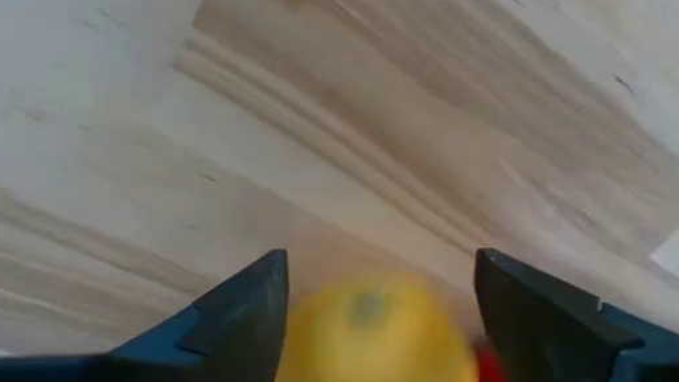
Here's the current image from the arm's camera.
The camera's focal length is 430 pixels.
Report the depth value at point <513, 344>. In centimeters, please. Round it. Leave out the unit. 9
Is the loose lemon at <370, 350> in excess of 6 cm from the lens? yes
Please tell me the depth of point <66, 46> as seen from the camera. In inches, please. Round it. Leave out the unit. 4
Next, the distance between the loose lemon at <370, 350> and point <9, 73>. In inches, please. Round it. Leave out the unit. 5
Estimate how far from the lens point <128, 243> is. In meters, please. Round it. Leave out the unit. 0.13
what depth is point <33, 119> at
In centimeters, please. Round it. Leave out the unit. 11
